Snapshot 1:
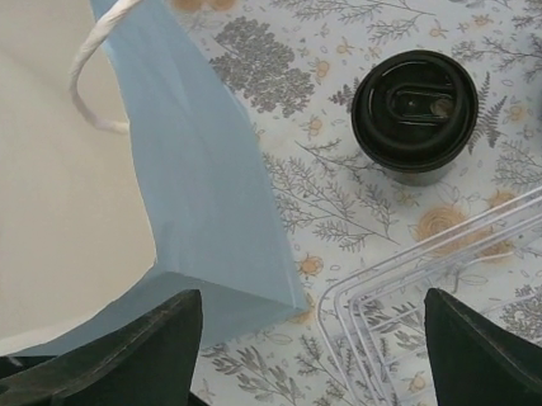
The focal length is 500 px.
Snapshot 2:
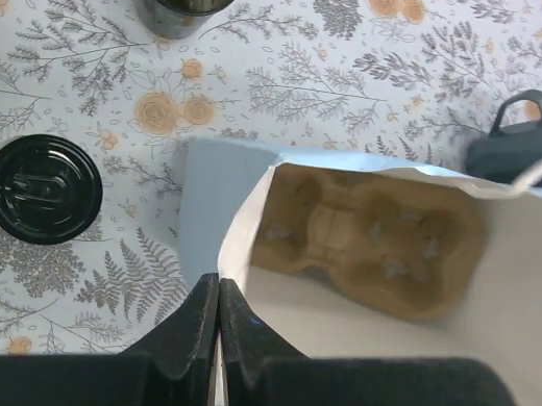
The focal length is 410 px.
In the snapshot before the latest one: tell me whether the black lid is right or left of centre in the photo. Right
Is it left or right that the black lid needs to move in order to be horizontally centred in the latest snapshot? Right
